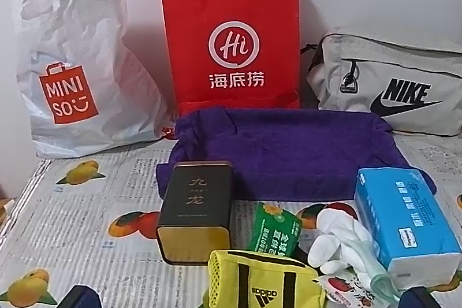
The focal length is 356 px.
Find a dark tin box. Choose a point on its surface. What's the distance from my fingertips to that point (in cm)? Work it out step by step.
Where the fingertips would meet: at (249, 280), depth ≈ 13.1 cm
Dark tin box: at (196, 211), depth ≈ 37.4 cm
Forward = object depth − fingertip depth = 37.4 − 13.1 = 24.3 cm
Right of the fingertips ≈ -5.7 cm
Down from the fingertips ≈ -0.9 cm
Total distance = √(forward² + right² + down²) = √(24.3² + (-5.7)² + (-0.9)²) = 25.0 cm
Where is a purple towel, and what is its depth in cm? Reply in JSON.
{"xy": [286, 148], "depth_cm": 58.4}
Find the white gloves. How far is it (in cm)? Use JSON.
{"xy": [338, 243], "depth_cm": 34.5}
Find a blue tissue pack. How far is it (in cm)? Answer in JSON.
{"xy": [407, 229], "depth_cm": 34.8}
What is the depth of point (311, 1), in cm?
64.8
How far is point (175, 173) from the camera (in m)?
0.43
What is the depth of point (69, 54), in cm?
45.6
